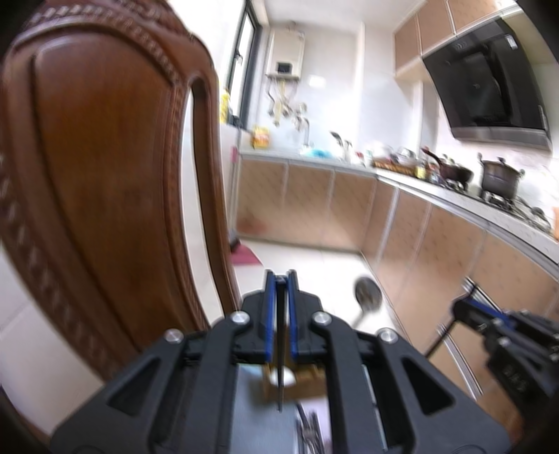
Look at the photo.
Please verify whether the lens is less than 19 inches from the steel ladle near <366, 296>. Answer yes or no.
yes

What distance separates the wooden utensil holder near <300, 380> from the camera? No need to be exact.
10 inches

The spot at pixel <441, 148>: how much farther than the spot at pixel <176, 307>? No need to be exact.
48 inches

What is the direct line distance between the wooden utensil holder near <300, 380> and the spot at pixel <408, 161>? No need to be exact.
67 inches

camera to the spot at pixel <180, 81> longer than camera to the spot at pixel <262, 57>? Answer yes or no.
no

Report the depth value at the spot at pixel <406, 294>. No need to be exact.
40 inches

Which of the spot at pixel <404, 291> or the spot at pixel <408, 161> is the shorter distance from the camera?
the spot at pixel <404, 291>

